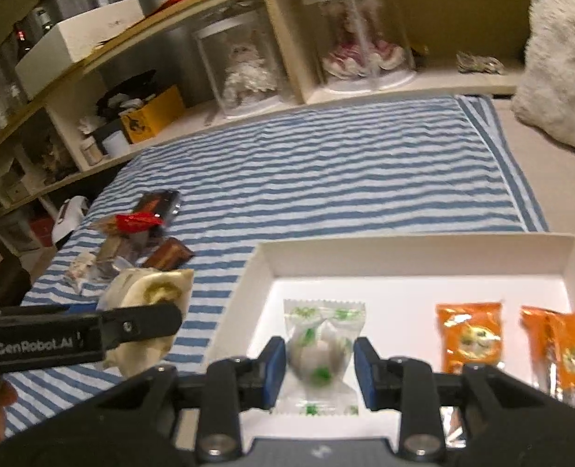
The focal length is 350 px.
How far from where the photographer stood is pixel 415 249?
11.97 inches

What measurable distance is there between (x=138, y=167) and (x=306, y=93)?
0.397m

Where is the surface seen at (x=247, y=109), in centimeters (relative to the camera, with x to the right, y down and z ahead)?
(-8.8, -26.5, 70.6)

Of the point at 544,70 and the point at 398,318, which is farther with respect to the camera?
the point at 544,70

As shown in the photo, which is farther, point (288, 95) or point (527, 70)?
point (288, 95)

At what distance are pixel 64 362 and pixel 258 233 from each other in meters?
0.335

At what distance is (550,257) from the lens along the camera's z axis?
25.3 cm

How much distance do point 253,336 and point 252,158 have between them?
0.326 m

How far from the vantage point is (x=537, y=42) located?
36.0 centimetres

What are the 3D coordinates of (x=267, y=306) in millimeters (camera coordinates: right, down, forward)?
(-21, 75, 356)

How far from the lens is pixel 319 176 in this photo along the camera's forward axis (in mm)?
479

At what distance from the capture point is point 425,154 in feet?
1.437

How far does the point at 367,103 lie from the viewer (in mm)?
604

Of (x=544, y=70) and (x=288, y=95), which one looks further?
(x=288, y=95)

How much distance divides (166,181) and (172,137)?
227 millimetres

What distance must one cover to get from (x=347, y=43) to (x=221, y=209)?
429 millimetres

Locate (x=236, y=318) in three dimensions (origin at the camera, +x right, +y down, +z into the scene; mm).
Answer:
(-48, 78, 311)

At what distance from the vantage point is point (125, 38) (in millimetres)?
601

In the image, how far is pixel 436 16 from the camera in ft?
2.121

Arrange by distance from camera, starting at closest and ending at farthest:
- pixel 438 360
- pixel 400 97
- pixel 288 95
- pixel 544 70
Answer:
1. pixel 438 360
2. pixel 544 70
3. pixel 400 97
4. pixel 288 95

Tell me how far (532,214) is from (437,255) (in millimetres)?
145

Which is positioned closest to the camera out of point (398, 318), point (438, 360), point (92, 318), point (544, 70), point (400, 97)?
point (92, 318)

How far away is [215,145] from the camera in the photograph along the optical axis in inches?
25.51
